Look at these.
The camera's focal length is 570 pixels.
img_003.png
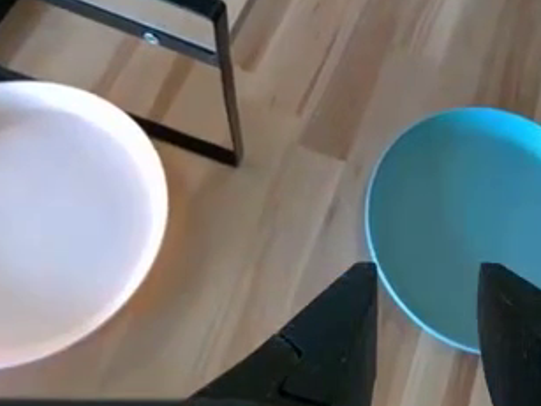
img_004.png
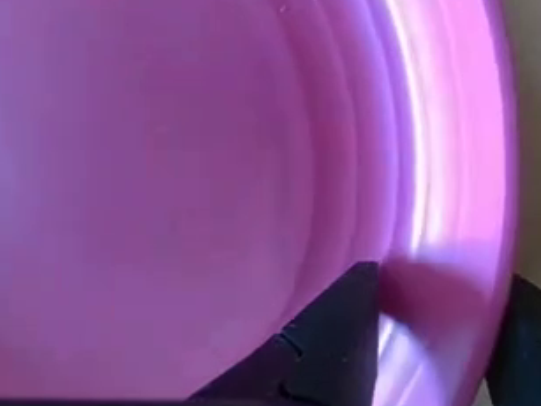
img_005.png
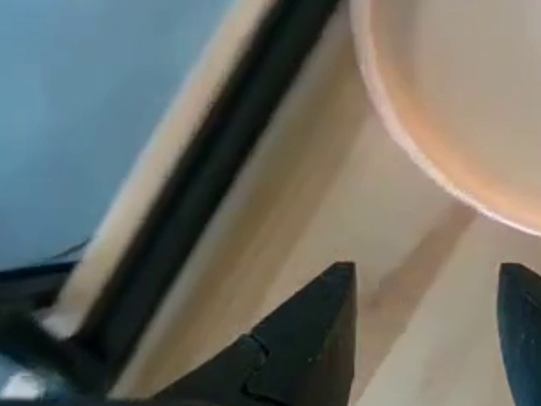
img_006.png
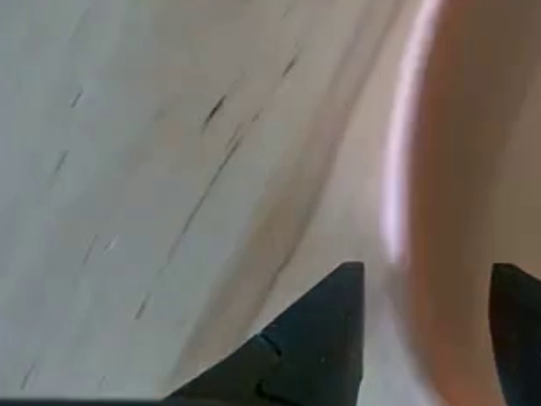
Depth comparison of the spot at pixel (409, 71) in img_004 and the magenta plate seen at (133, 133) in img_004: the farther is the magenta plate seen at (133, 133) in img_004.
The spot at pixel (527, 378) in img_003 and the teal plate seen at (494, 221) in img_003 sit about 36 cm from each other.
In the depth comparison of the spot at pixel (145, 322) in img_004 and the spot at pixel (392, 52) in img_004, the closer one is the spot at pixel (392, 52) in img_004.
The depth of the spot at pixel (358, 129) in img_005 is 24 cm.
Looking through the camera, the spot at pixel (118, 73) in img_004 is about 11 cm away.
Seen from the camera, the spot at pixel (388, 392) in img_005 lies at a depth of 23 cm.
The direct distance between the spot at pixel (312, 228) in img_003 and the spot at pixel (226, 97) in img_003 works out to 13 cm.
